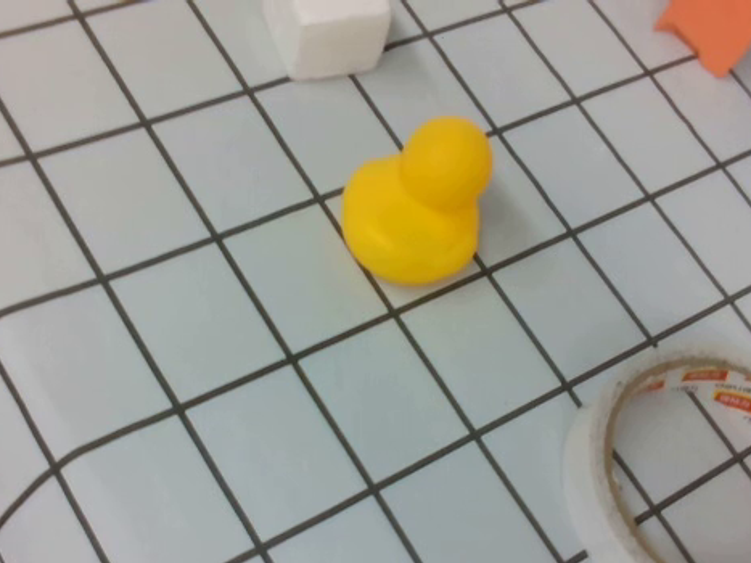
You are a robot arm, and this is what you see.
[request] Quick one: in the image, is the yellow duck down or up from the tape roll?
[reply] up
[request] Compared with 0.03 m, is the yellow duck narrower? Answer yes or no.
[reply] no
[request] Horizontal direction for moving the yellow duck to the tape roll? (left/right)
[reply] right
